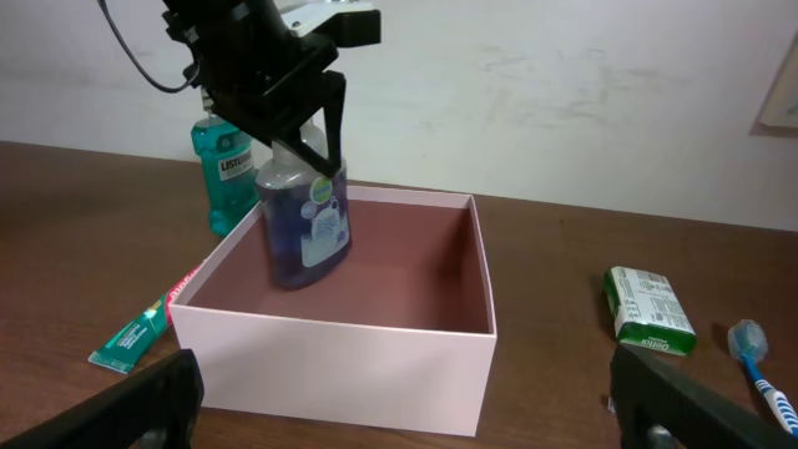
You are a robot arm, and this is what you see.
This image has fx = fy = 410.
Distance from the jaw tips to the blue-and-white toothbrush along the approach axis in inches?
Looking down the gripper's axis, the fingertips are behind the blue-and-white toothbrush by 7.8 inches.
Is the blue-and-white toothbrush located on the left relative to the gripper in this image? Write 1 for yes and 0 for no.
0
